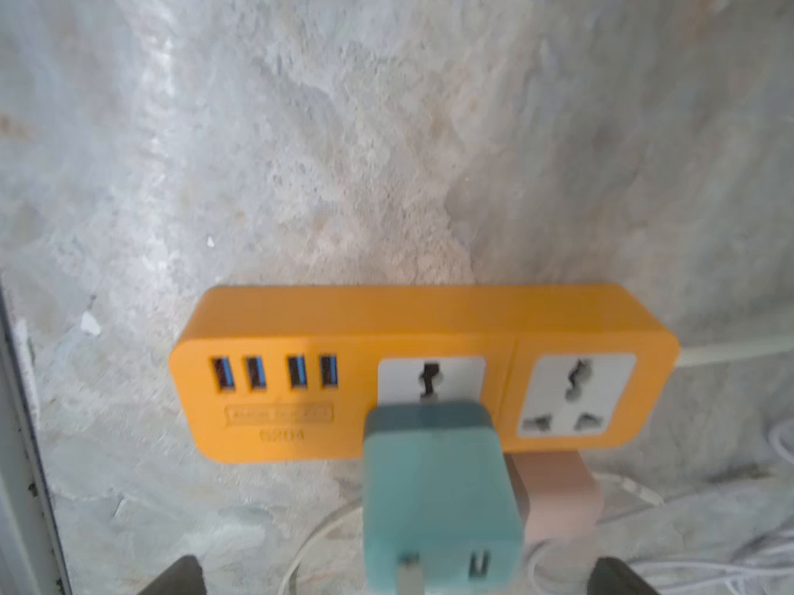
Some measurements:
How far is the pink plug from the end of the gripper fingers? Reply in plain English.
Answer:
The straight-line distance between the gripper tips and the pink plug is 7.7 cm.
What's the planar correction from the current tool axis to the teal adapter? Reply in plain English.
Answer:
The in-plane displacement between the gripper axis and the teal adapter amounts to 1.1 cm right and 1.0 cm up.
whats the distance to the orange power strip from the gripper fingers
Reply in plain English.
Answer:
The gap from the gripper tips to the orange power strip is around 5.4 cm.
How far is the teal adapter in front of your fingers, counting only the gripper's forward direction? Reply in plain English.
Answer:
Counting only the direction the gripper points, the teal adapter is ahead of the jaw tips by 1.4 cm.
